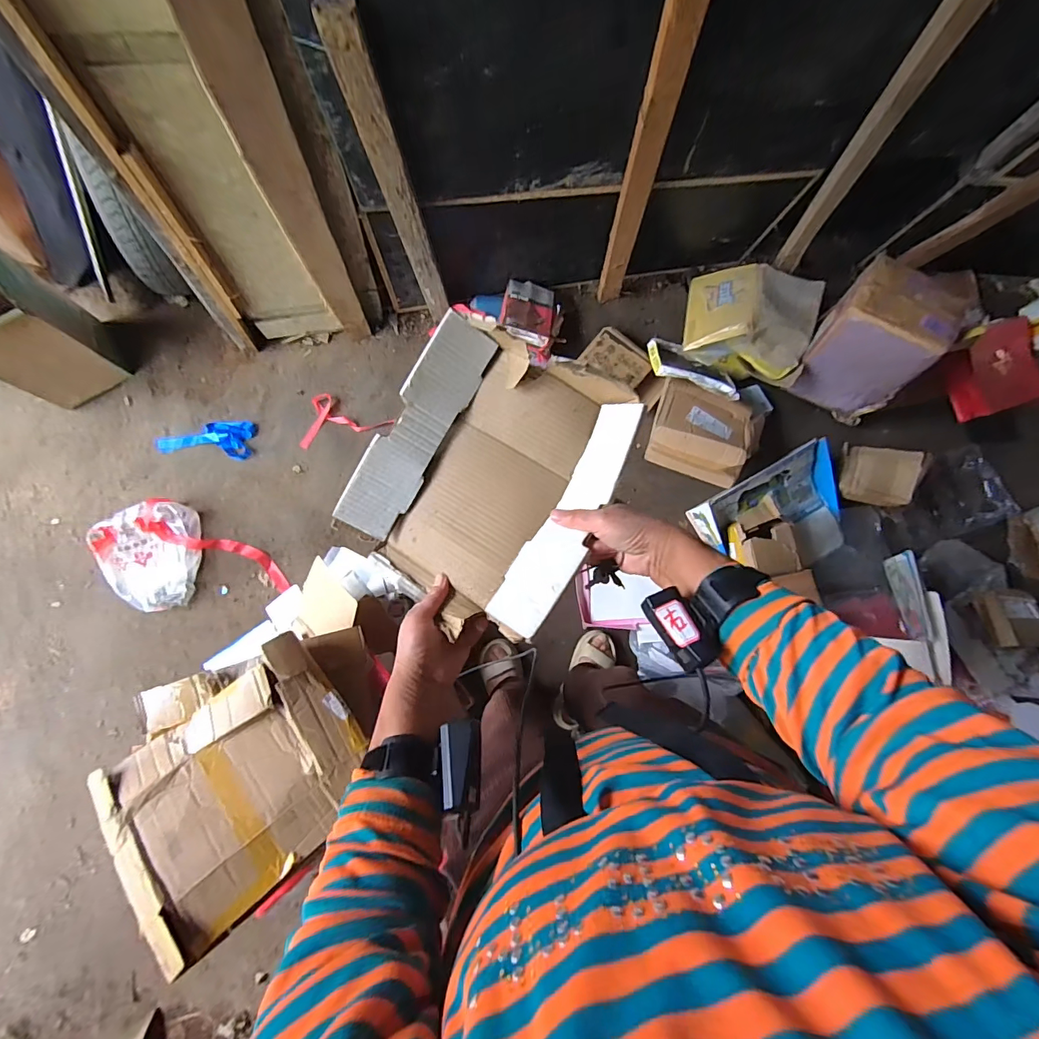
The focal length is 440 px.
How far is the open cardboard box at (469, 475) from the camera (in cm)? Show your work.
Endpoints: (570, 386), (456, 614)
Physical size ~ 28.6 cm
Size in pixels = sqrt((570 - 456)**2 + (614 - 386)**2) = 255 px
Distance = focal length * physical size / size in pixels = 440 * 28.6 / 255 = 49.3 cm
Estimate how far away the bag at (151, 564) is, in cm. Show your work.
Endpoints: (90, 552), (202, 553)
Physical size ~ 31.0 cm
Size in pixels = sqrt((202 - 90)**2 + (553 - 552)**2) = 112 px
Distance = focal length * physical size / size in pixels = 440 * 31.0 / 112 = 121.8 cm
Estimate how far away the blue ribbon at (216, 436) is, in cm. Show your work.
Endpoints: (156, 440), (251, 440)
Physical size ~ 28.4 cm
Size in pixels = 251 - 156 = 95 px
Distance = focal length * physical size / size in pixels = 440 * 28.4 / 95 = 131.5 cm
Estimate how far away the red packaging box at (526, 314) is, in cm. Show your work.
Endpoints: (548, 289), (529, 346)
Physical size ~ 18.5 cm
Size in pixels = sqrt((548 - 529)**2 + (346 - 289)**2) = 60 px
Distance = focal length * physical size / size in pixels = 440 * 18.5 / 60 = 135.7 cm
